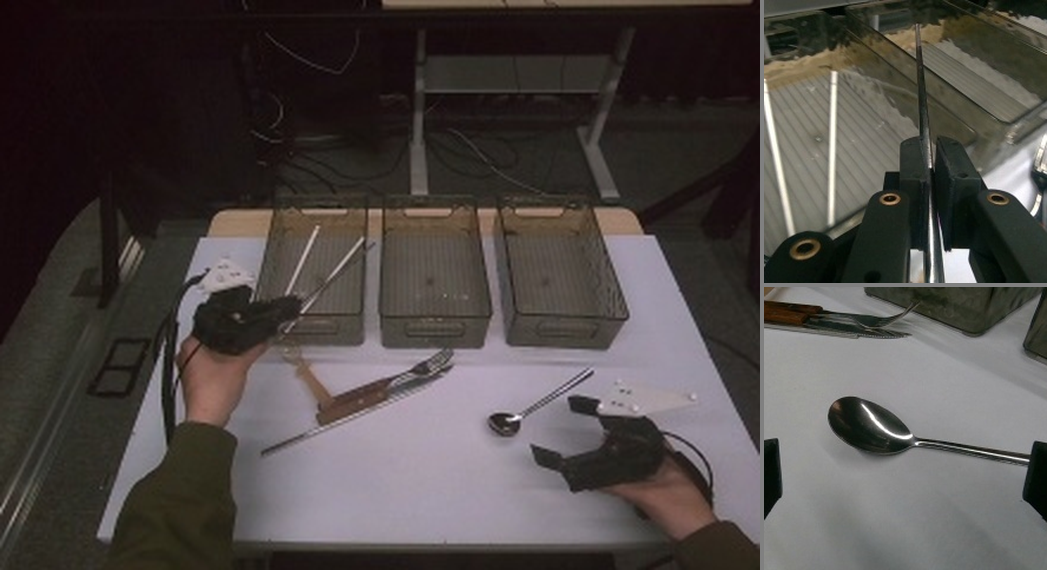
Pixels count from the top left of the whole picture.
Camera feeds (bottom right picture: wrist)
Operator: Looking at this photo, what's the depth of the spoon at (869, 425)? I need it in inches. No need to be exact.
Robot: About 6in.
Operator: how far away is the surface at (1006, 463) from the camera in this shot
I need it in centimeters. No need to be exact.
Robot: Somewhere near 14cm.
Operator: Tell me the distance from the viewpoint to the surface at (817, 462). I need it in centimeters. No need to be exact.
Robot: 14cm.
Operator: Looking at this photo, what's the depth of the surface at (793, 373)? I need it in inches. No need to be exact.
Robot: Estimated at 8in.
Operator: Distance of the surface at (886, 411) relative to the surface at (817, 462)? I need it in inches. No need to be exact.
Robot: That's roughly 2in.
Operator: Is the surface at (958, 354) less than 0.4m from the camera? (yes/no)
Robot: Yes
